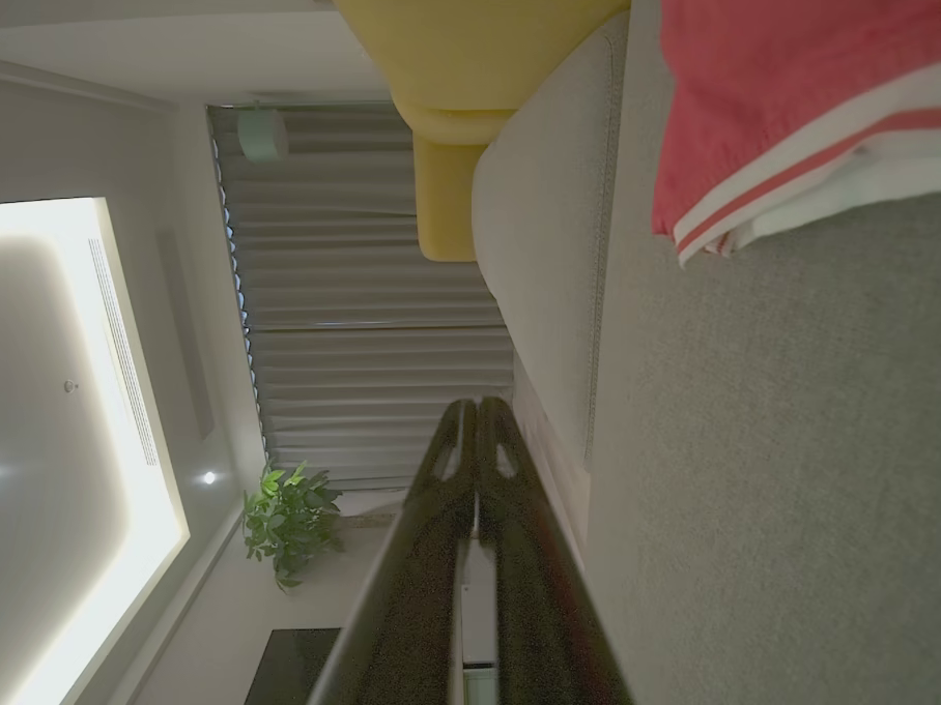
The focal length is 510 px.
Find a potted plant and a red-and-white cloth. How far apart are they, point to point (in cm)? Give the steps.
Potted plant: pixel (289, 515), depth ≈ 349.1 cm
Red-and-white cloth: pixel (888, 80), depth ≈ 9.3 cm
Offset across the image ≈ 167.0 cm
Depth offset = 349.1 - 9.3 = 339.8 cm
Straight-line distance = √(offset across the image² + depth offset²) = √(167.0² + 339.8²) = 378.6 cm
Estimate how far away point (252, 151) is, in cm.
302.8
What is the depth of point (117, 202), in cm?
281.1
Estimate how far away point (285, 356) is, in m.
3.912
